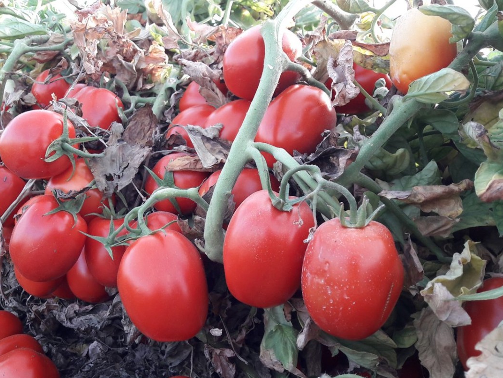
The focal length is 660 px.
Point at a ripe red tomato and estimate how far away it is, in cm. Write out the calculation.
Pixel: (351, 276)
Edge pixels: (348, 339), (353, 228)
Span in pixels = √((353 − 348)² + (339 − 228)²) = 111 px
True span ≈ 6.5 cm
Depth = focal length × true span ÷ span in pixels = 660 × 6.5 ÷ 111 = 38.6 cm
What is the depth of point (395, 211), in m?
0.47
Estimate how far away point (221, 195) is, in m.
0.45
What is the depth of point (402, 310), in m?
0.49
